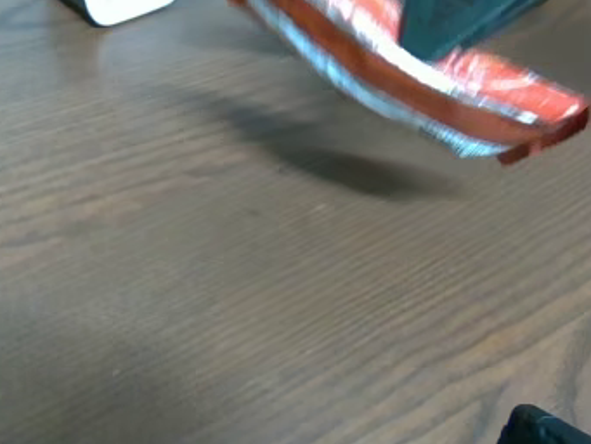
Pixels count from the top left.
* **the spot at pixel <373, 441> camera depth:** 9 inches
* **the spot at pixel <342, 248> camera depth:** 12 inches
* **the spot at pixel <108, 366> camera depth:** 9 inches
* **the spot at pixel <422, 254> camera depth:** 12 inches
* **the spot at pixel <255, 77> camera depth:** 16 inches
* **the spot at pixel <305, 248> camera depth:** 12 inches
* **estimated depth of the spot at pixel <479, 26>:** 9 inches
